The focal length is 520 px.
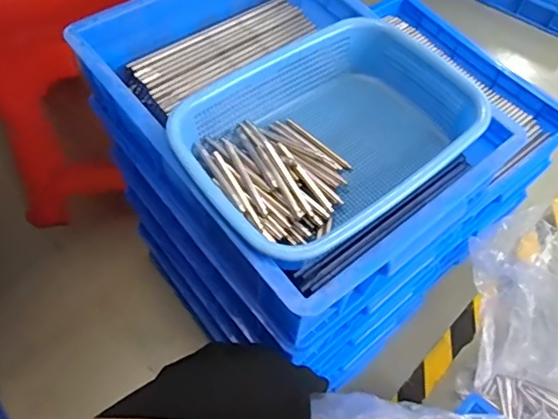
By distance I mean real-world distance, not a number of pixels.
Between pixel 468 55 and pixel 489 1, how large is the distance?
24.95 inches

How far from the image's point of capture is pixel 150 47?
0.627 metres

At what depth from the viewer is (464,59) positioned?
87.6 centimetres

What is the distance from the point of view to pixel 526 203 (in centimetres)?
93.5

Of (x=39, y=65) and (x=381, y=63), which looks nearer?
(x=381, y=63)

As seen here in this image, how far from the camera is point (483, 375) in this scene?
2.760 ft

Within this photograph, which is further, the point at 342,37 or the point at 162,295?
the point at 162,295

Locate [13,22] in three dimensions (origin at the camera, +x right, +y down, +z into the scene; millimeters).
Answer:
(-349, -248, 682)

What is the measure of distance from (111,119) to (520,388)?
2.437 feet

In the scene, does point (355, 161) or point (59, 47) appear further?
point (59, 47)

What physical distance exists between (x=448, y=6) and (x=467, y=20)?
0.232 feet

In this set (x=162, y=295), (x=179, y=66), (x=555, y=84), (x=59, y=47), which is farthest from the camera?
(x=555, y=84)

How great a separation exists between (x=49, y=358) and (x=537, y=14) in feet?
4.521

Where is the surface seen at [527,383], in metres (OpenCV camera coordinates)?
(0.402, 0.278, 0.844)

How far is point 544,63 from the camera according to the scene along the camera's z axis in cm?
127.2

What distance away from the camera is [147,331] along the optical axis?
88.1cm

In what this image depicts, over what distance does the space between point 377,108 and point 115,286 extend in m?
0.593

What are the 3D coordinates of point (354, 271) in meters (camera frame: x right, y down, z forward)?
(0.061, 0.048, 0.420)

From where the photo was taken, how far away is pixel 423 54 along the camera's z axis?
53.1 centimetres

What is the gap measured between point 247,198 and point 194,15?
0.983 feet

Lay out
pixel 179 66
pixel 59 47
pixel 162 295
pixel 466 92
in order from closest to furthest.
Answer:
pixel 466 92 → pixel 179 66 → pixel 59 47 → pixel 162 295

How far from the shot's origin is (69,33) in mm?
540

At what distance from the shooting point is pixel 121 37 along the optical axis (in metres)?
0.588
